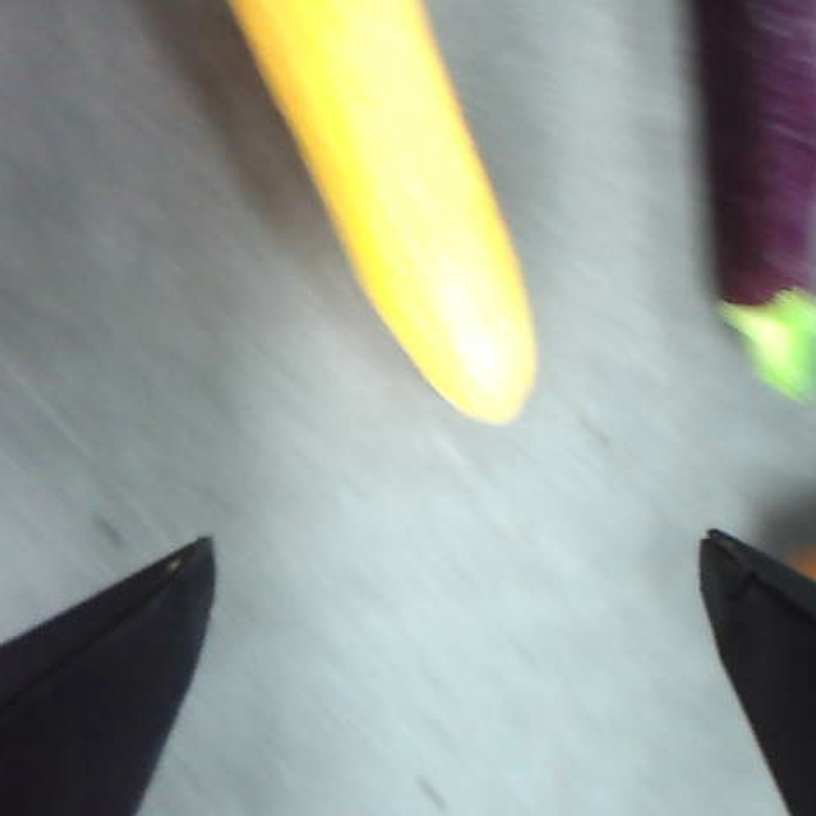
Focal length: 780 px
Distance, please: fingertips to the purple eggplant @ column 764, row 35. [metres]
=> 0.191 metres.
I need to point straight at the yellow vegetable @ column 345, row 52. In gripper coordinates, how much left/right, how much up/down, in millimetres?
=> 27 millimetres left and 84 millimetres up.
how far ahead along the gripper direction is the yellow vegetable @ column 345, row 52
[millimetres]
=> 91 millimetres.
